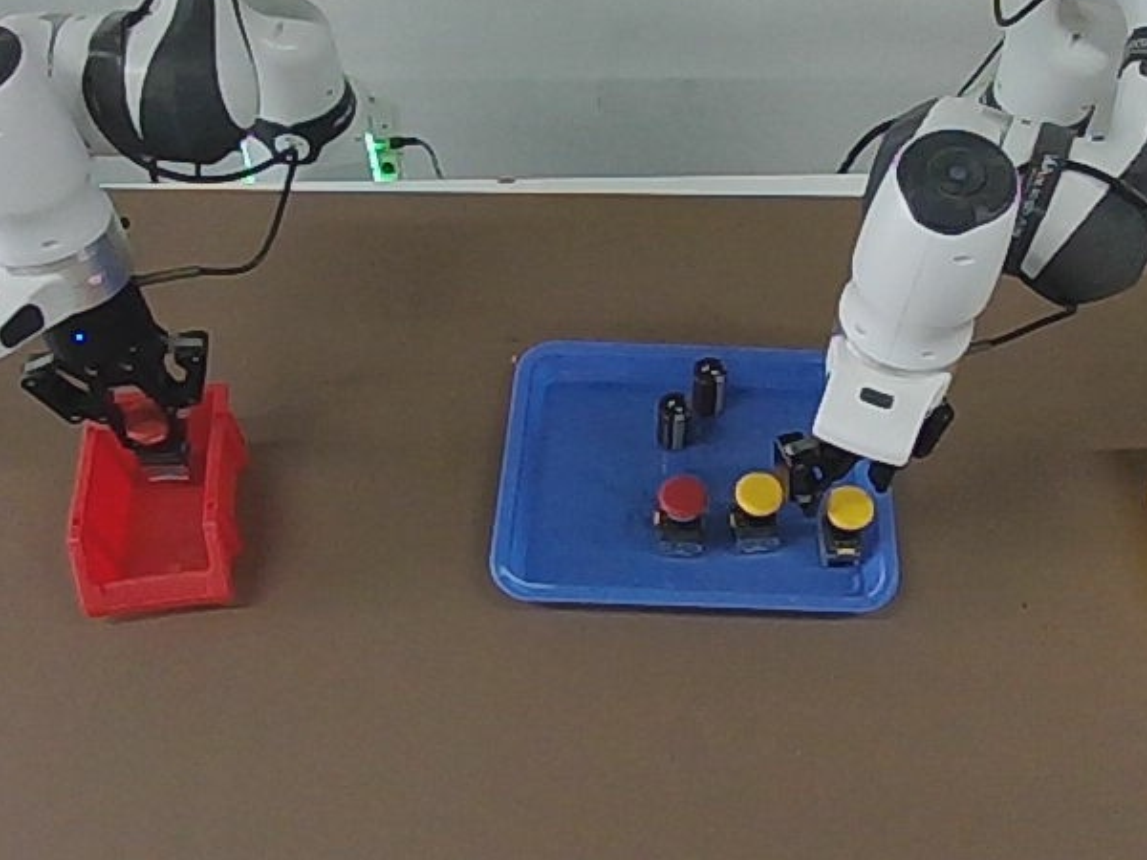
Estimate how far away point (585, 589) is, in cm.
95.4
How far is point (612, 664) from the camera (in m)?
0.932
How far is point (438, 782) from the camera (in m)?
0.876
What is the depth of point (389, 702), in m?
0.911
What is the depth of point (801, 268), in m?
1.183
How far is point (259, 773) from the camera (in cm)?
87.7
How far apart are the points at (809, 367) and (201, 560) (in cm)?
55.0
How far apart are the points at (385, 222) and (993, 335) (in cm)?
62.3
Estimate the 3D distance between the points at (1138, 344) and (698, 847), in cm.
64.2
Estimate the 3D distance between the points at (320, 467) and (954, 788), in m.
0.594
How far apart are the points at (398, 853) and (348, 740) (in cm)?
9.7
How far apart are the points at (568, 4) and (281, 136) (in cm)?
65.1
